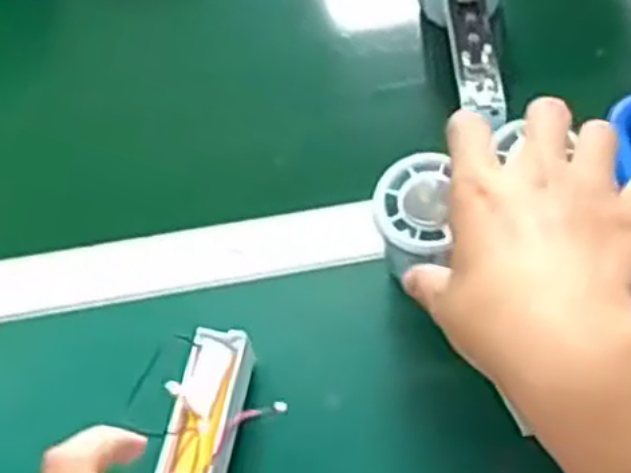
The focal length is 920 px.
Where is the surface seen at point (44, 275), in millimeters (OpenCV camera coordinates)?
(-153, 26, 583)

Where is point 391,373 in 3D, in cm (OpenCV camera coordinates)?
(4.2, 7.3, 48.9)

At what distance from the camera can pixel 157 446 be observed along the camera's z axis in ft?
1.487

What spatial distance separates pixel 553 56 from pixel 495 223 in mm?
940

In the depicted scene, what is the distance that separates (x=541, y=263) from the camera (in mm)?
346

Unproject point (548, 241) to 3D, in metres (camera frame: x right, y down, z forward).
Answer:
(0.091, 0.002, 0.353)

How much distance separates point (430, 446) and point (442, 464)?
0.012 meters

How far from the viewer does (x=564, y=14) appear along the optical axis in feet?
4.010

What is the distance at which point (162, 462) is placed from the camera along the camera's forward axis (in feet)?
1.473

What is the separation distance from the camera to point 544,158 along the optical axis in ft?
1.296

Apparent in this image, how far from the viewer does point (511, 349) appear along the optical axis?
331 mm

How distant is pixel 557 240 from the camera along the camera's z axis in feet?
1.156

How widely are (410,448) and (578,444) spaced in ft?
0.542

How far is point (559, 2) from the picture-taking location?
1.225m

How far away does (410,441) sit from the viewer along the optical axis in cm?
46.8
